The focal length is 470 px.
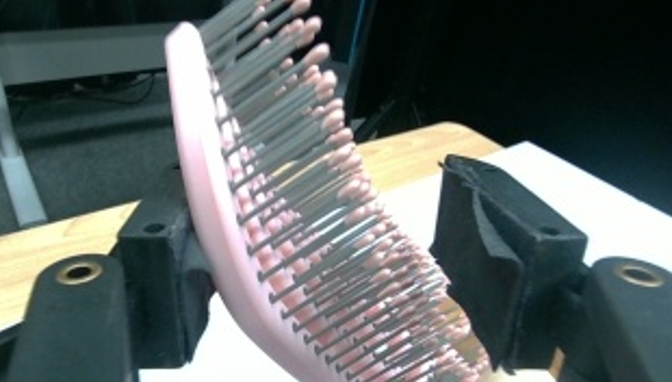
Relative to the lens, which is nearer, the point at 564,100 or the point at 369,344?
the point at 369,344

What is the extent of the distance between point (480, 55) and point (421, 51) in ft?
0.56

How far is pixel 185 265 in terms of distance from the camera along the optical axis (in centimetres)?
7.8

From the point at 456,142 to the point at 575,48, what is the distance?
65.7 cm

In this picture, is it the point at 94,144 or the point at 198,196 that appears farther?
the point at 94,144

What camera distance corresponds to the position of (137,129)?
1705 millimetres

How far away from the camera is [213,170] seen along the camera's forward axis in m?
0.08

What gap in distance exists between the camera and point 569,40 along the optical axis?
1059 mm

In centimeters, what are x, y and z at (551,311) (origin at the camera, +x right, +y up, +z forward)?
(3.7, -2.1, 8.4)

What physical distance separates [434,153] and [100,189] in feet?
3.85

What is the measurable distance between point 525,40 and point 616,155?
1.109 feet

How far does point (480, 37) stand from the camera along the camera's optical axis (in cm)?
125.1

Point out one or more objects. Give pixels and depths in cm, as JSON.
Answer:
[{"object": "brush", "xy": [295, 233], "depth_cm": 8.4}]

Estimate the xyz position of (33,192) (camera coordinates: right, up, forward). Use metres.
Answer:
(-0.848, -0.003, 1.245)

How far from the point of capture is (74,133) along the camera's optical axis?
160.1 cm

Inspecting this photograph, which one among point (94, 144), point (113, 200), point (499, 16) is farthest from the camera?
point (94, 144)

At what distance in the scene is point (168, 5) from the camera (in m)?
1.73

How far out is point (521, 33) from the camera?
45.32 inches
